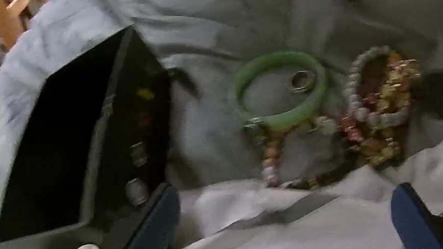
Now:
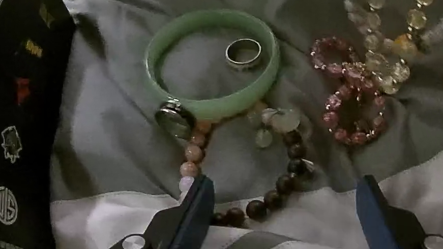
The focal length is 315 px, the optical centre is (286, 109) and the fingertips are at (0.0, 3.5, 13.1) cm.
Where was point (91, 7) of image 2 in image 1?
[183, 62]
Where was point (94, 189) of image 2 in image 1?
[201, 183]
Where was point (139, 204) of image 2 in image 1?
[233, 189]
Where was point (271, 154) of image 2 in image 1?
[327, 147]
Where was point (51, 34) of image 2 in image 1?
[154, 83]
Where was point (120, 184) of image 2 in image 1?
[220, 177]
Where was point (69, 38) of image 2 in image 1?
[168, 86]
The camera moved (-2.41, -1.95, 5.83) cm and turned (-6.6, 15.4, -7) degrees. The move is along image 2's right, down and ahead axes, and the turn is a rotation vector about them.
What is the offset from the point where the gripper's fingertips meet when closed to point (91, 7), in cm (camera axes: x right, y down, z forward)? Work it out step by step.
In image 1: (183, 62)
Lens distortion: too large to triangulate
Depth ≈ 17.0 cm
Right of the camera ≈ -12.9 cm
Down from the camera ≈ -6.7 cm
Offset = (right, down, depth) − fingertips = (-12.9, -6.7, 17.0) − (0.0, 3.5, 13.1) = (-12.9, -10.2, 3.9) cm
Is that point where the fingertips would close? no
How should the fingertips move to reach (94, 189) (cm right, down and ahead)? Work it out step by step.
In image 1: (201, 183)
Lens distortion: too large to triangulate
Depth ≈ 11.6 cm
Right of the camera ≈ -8.4 cm
Down from the camera ≈ 3.5 cm
Offset = (right, down, depth) − fingertips = (-8.4, 3.5, 11.6) − (0.0, 3.5, 13.1) = (-8.4, 0.0, -1.5) cm
Is that point where the fingertips would close? no
